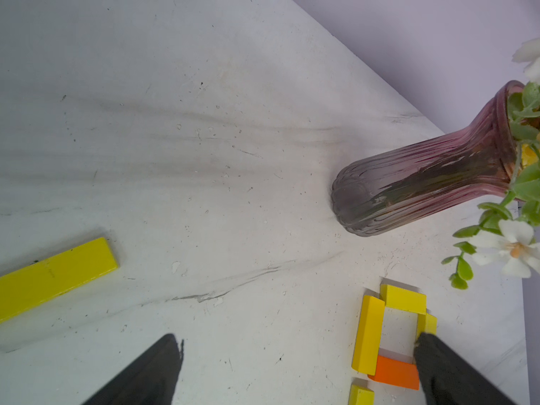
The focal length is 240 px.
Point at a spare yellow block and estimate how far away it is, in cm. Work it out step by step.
Position in the image: (38, 284)
Opposite edges: (27, 266), (43, 303)
Apparent span = √((43 − 27)² + (303 − 266)²) = 40 px
Real span ≈ 3.1 cm
Depth = focal length × real span / apparent span = 240 × 3.1 / 40 = 18.6 cm
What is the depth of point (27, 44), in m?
0.22
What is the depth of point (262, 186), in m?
0.31
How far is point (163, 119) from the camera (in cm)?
26.7
